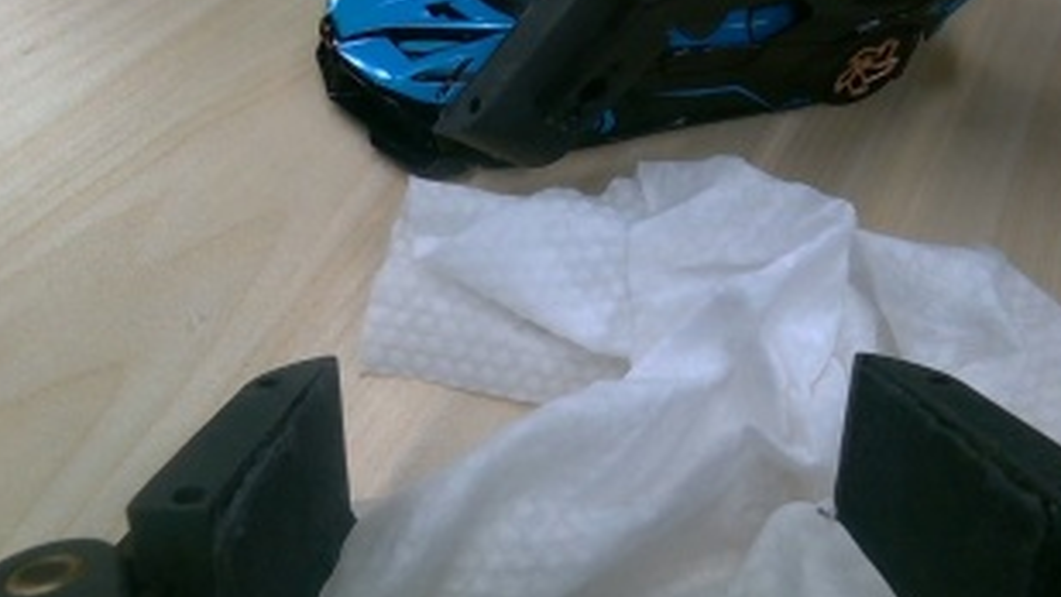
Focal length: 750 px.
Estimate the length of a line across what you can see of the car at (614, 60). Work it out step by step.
Real size ≈ 13.7 cm
Edges: (317, 60), (908, 60)
Apparent size = 908 - 317 = 591 px
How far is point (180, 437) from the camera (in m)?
0.126
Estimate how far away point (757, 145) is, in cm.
17.5
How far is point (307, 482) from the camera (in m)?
0.081
